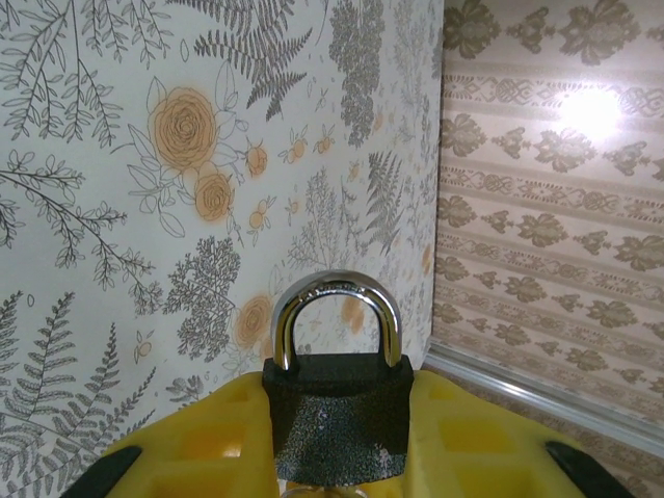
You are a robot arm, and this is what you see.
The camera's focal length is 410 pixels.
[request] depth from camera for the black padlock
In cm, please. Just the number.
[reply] 8.5
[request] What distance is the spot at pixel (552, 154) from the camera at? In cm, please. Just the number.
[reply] 53.2
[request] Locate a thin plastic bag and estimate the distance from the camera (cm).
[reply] No thin plastic bag visible
